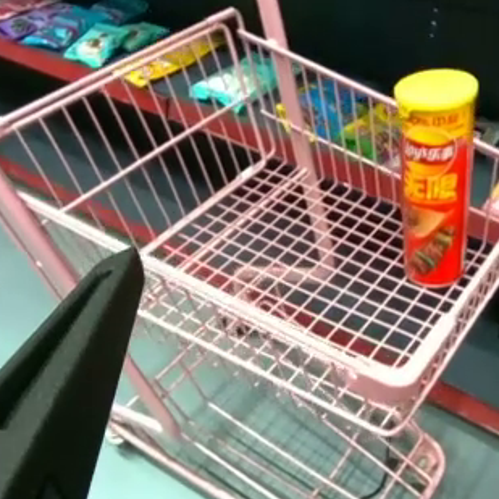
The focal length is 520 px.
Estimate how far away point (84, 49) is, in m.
1.139
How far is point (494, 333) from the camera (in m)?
1.135
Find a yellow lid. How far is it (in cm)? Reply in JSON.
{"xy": [438, 91], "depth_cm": 44.2}
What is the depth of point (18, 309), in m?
1.399
